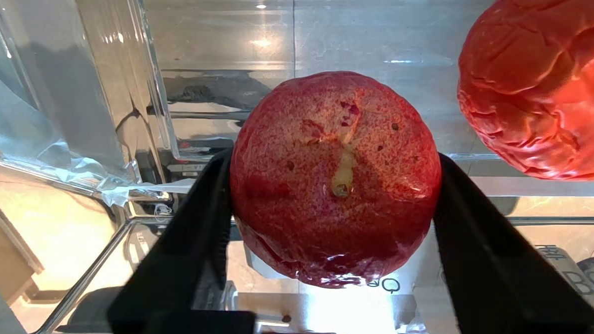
viewer distance to the surface at (x=328, y=45): 92 cm
viewer distance to the surface at (x=216, y=49): 94 cm
viewer distance to the surface at (x=384, y=16): 88 cm
